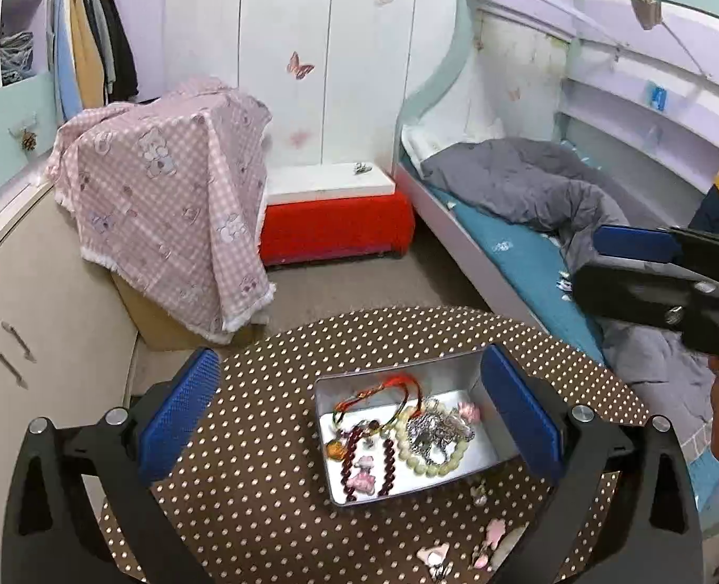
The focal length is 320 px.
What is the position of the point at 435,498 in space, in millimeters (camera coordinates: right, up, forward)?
(60, -165, 214)

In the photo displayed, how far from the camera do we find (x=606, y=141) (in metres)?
1.319

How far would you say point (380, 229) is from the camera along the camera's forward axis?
56.41 inches

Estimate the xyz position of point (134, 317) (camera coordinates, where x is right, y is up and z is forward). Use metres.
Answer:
(-0.785, -0.113, 0.945)

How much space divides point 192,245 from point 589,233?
3.872 feet

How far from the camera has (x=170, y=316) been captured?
3.153ft

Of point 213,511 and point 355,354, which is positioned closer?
point 213,511

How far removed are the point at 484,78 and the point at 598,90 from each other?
0.734 metres

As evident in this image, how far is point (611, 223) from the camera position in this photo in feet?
2.417

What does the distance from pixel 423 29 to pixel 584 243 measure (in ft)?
3.909

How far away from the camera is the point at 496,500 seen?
0.210 meters

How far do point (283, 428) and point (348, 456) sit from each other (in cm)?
6.1

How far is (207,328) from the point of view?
977mm

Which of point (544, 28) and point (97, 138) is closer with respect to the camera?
point (97, 138)

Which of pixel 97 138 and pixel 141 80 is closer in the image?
pixel 97 138

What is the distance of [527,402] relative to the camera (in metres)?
0.079

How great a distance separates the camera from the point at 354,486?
21.6cm

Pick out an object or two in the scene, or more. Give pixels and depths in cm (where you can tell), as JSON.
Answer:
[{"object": "pale green bead bracelet", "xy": [406, 454]}, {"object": "red cord bracelet", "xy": [391, 382]}, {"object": "red bench", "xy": [338, 226], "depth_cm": 136.4}, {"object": "silver tin box", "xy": [502, 457]}, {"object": "round brown polka-dot table", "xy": [254, 510], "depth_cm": 19.8}, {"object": "silver chain", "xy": [433, 428]}]
